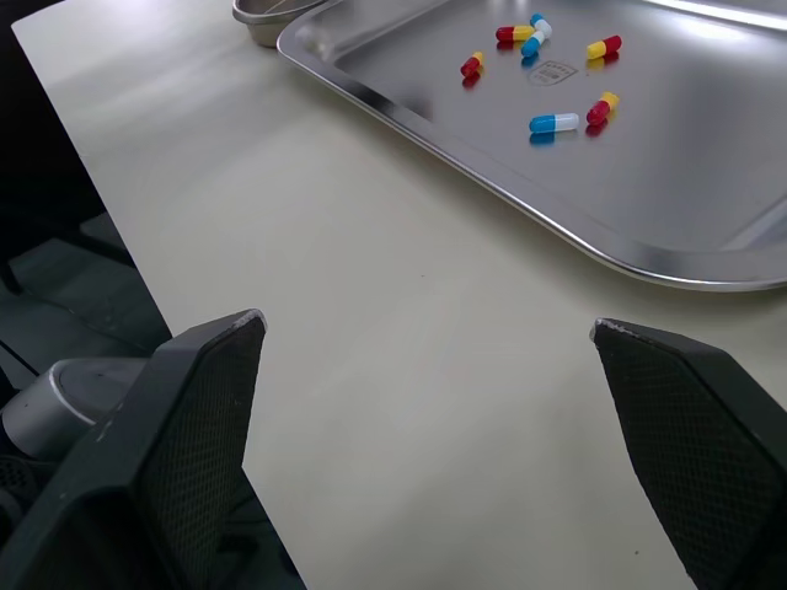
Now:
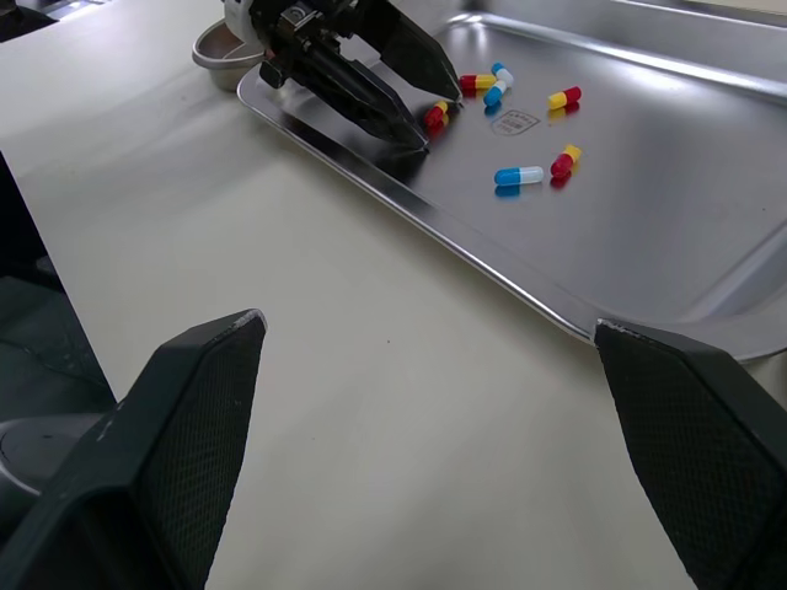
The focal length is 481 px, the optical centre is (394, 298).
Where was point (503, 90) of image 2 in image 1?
[541, 41]
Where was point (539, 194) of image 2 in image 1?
[574, 141]
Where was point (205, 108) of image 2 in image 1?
[246, 64]
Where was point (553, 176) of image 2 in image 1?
[589, 123]
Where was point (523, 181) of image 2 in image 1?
[558, 128]
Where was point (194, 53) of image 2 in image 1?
[234, 9]
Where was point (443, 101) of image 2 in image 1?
[480, 52]
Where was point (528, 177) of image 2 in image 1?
[563, 124]
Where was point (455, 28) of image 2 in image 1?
out of view
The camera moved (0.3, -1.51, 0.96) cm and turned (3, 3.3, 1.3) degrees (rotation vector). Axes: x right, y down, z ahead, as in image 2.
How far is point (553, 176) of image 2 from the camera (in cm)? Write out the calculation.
In image 1: (589, 123)
Lens distortion: small
With the camera's turn undone = (589, 123) rotated by (-3, -3.3, -1.3) degrees = (551, 150)
Shift in y = 150 - 176 = -26 px
Pixels from centre = 150 - 298 = -148 px
Depth = (focal length * move down - pixels from centre * move ahead) / shift = (481 * (-1.51) - (-148) * 0.96) / (-26) = (-726.31 - (-142.08)) / (-26) = -584.23 / (-26) = 22.5 cm
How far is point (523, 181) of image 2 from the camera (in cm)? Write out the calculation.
In image 1: (558, 128)
Lens distortion: small
With the camera's turn undone = (558, 128) rotated by (-3, -3.3, -1.3) degrees = (522, 155)
Shift in y = 155 - 181 = -26 px
Pixels from centre = 155 - 298 = -143 px
Depth = (focal length * move down - pixels from centre * move ahead) / shift = (481 * (-1.51) - (-143) * 0.96) / (-26) = (-726.31 - (-137.28)) / (-26) = -589.03 / (-26) = 22.7 cm
